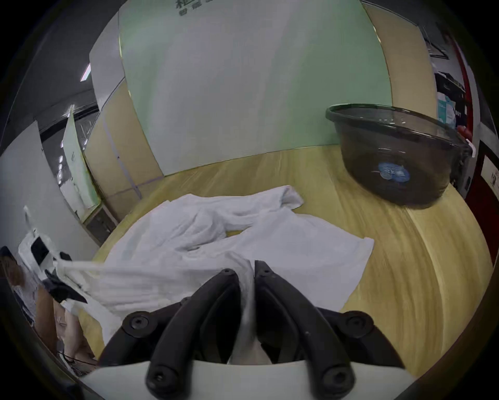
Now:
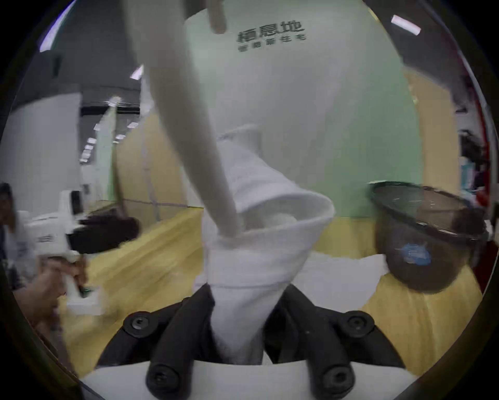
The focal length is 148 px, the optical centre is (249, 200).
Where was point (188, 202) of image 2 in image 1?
[163, 172]
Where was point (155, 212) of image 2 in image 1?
[136, 193]
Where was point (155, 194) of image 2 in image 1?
[132, 177]
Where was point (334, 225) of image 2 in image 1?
[303, 155]
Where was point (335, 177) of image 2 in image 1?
[295, 110]
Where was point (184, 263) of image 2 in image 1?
hidden
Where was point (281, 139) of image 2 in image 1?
[233, 85]
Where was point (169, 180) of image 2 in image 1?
[141, 158]
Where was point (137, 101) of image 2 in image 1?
[92, 99]
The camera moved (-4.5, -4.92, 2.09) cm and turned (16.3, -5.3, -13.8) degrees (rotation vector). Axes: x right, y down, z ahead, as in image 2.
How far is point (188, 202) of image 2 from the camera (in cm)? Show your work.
Match in image 1: (163, 172)
Lens distortion: too large to triangulate
Depth: about 79.3 cm
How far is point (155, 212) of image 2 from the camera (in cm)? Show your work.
Match in image 1: (136, 193)
Lens distortion: too large to triangulate
Depth: about 100.8 cm
